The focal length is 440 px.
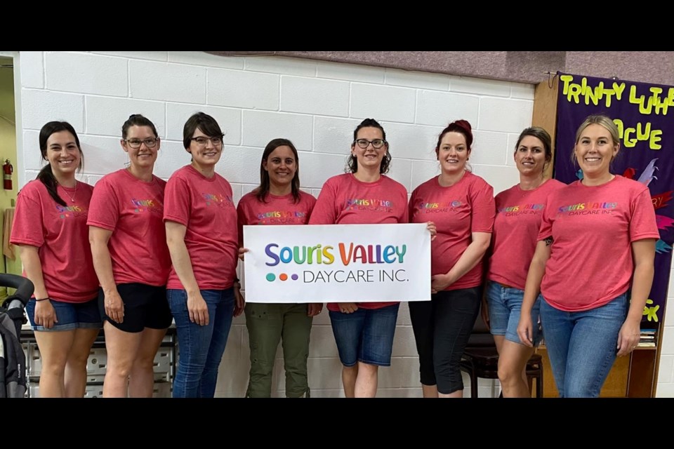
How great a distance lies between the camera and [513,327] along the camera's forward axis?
201 cm

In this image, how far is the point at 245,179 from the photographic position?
2.55 meters

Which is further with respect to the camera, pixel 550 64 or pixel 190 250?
pixel 550 64

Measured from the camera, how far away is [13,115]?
4.50 metres

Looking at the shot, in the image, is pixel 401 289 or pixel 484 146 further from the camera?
pixel 484 146

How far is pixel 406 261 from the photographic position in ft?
6.71

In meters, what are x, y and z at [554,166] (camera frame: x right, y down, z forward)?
(1.33, -0.35, 2.66)

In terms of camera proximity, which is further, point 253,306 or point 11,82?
point 11,82

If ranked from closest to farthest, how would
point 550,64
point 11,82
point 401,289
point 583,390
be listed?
point 583,390, point 401,289, point 550,64, point 11,82

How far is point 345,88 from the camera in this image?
261 centimetres

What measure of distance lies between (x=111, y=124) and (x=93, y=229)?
0.79 meters

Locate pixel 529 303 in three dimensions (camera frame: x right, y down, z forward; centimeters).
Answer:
(85, 35, 193)

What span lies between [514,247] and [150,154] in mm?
1716

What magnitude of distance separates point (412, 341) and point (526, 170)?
4.36 ft

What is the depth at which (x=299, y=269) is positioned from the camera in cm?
206

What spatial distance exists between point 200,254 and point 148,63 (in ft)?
3.90

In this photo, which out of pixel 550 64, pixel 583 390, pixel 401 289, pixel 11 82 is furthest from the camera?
pixel 11 82

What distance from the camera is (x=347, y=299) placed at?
203 centimetres

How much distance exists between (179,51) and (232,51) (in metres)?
0.28

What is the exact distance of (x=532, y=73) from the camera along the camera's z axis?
2760 millimetres

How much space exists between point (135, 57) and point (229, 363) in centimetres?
181

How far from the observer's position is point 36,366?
7.16 feet

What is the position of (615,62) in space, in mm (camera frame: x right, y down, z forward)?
(1810, -1057, 2844)
